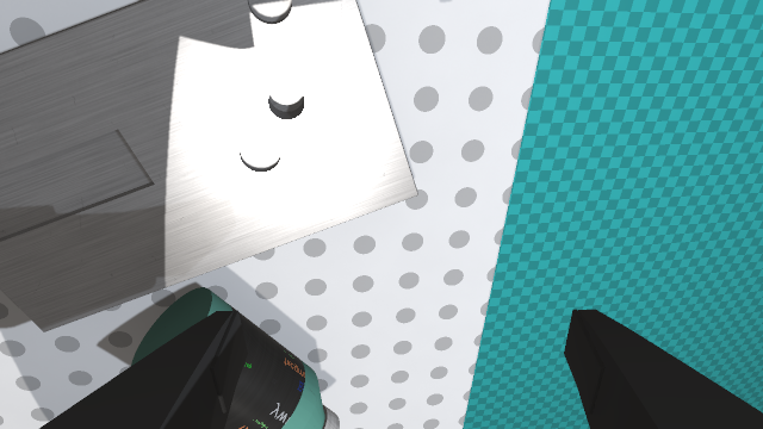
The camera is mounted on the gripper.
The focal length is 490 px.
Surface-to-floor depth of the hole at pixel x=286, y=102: 1.1 cm
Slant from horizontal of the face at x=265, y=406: 30 degrees
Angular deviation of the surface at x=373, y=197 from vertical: 90 degrees
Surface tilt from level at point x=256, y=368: 57 degrees
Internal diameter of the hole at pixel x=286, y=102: 1.6 cm
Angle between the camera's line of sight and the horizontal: 58 degrees
